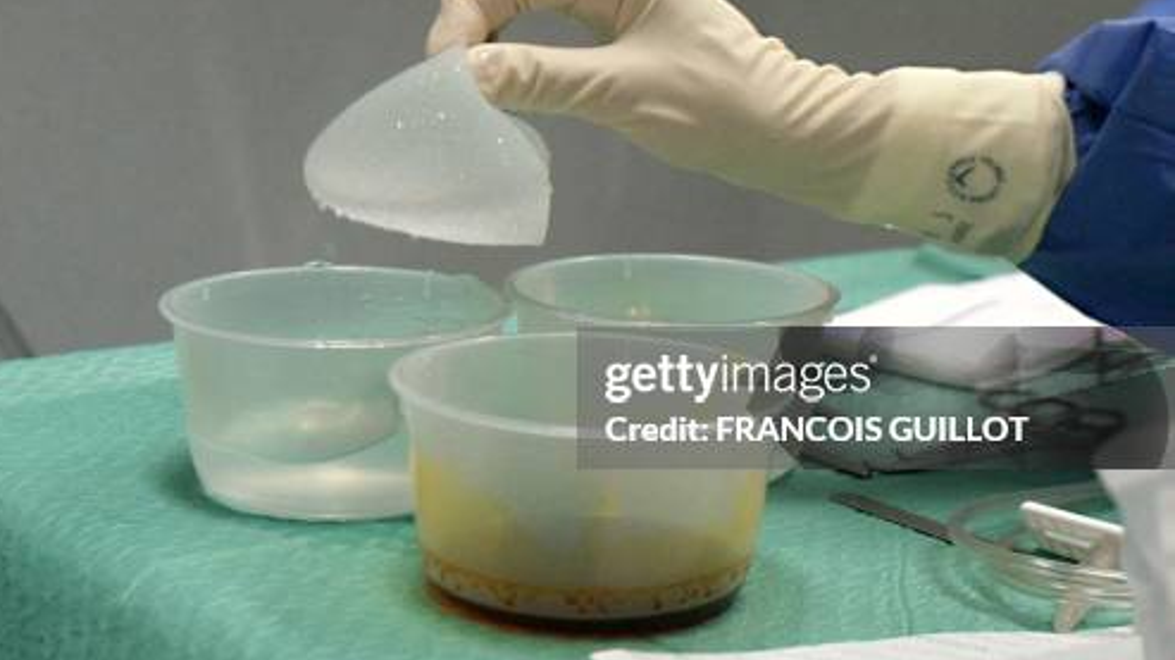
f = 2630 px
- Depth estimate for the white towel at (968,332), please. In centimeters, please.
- In camera coordinates, the white towel at (968,332) has a depth of 109.3 cm.
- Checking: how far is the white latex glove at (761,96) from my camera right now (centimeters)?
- The range from the camera to the white latex glove at (761,96) is 98.4 cm.
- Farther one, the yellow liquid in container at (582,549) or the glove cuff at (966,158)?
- Of the two, the yellow liquid in container at (582,549) and the glove cuff at (966,158), the farther is the glove cuff.
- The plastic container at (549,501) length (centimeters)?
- End to end, the plastic container at (549,501) spans about 12.6 cm.
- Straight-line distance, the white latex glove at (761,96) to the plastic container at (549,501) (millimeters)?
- A straight line from the white latex glove at (761,96) to the plastic container at (549,501) would be 233 mm long.
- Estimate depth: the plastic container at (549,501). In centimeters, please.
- Along the camera's viewing axis, the plastic container at (549,501) is 81.3 cm out.
